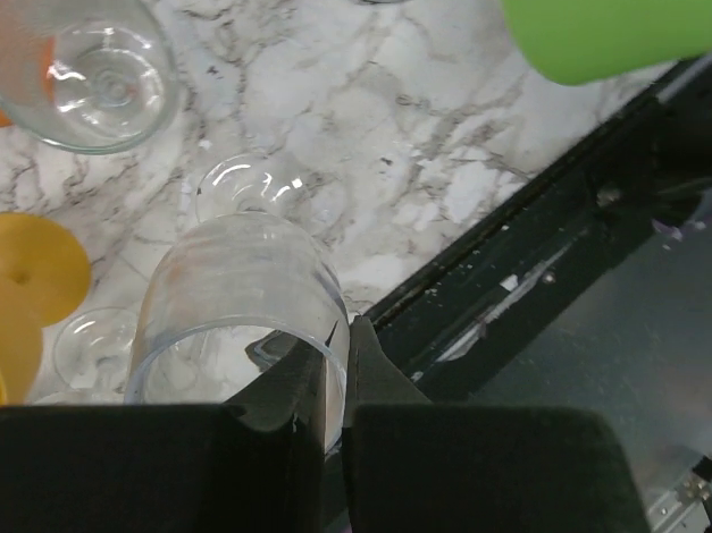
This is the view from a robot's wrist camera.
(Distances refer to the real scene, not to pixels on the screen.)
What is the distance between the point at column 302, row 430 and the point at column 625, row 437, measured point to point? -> 61.6cm
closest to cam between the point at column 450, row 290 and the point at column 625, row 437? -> the point at column 450, row 290
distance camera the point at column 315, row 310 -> 13.8cm
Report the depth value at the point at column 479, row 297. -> 41.0cm
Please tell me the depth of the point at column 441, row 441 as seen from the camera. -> 3.2cm
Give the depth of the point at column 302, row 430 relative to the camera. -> 6.7cm
